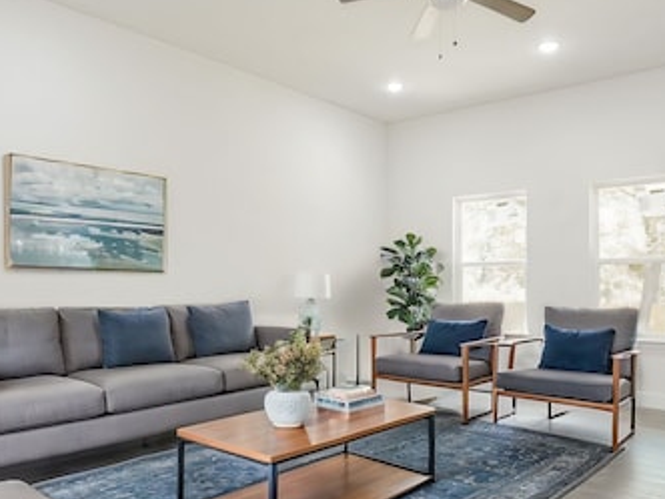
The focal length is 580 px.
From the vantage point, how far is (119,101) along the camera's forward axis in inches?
179

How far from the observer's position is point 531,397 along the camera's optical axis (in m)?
3.95

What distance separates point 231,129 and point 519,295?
329 cm

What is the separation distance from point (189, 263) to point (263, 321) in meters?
0.97

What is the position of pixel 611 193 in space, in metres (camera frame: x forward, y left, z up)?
(5.33, -2.64, 0.52)

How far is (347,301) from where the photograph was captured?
251 inches

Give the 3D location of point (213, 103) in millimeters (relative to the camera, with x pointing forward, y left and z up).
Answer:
(5184, 1006, 1243)

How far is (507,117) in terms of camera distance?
19.7 feet

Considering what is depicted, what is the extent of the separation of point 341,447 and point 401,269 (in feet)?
9.50

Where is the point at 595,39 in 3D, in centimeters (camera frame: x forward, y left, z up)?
(444, -204, 161)

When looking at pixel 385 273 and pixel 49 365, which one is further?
pixel 385 273

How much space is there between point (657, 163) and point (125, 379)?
4.60 m

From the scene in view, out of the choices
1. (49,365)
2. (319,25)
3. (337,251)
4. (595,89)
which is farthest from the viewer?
(337,251)

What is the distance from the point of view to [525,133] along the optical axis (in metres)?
5.84

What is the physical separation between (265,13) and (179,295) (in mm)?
2260

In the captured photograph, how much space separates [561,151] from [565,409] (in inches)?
97.1

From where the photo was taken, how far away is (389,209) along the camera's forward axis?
699 centimetres

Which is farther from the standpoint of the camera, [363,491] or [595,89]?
[595,89]

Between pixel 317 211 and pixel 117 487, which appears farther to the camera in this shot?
pixel 317 211

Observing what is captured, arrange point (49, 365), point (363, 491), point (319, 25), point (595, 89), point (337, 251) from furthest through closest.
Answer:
point (337, 251) → point (595, 89) → point (319, 25) → point (49, 365) → point (363, 491)

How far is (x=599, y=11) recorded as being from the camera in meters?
3.99

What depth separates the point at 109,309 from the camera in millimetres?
4189

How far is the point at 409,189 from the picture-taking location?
22.3 feet
